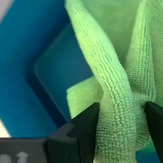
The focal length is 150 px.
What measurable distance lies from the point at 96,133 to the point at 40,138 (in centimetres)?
5.8

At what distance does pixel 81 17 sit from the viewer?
0.119 meters

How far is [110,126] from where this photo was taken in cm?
8.8

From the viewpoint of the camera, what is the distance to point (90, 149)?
0.075 metres

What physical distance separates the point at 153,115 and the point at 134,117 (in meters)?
0.012

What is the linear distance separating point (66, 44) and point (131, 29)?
0.277 ft

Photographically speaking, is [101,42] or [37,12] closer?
[101,42]

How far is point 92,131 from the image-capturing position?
81 mm

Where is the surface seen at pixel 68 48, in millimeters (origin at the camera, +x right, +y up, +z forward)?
(-15, 40, 186)

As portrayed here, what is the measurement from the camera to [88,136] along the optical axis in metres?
0.072

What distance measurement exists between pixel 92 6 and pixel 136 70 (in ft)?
0.272

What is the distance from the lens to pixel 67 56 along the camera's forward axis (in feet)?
0.616

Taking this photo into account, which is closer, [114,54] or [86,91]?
[114,54]

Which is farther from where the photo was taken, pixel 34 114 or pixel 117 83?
pixel 34 114

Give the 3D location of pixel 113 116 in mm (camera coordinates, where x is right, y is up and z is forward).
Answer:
(19, -21, 88)

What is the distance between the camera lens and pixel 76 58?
18.1cm

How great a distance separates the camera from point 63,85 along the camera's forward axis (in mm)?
197
